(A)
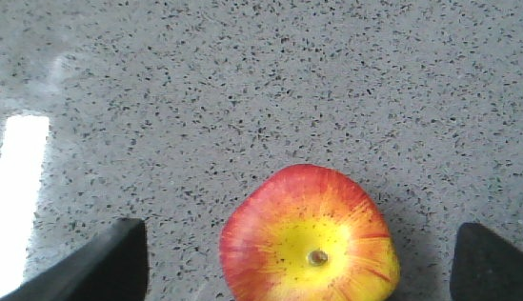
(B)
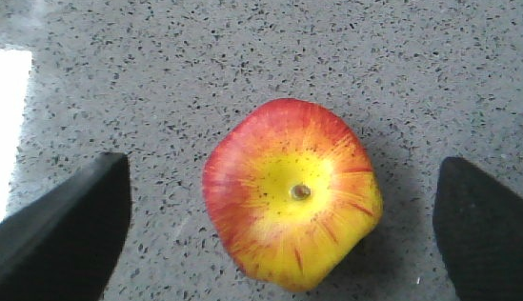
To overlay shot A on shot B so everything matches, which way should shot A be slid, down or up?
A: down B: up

B

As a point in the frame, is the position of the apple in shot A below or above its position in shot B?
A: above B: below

B

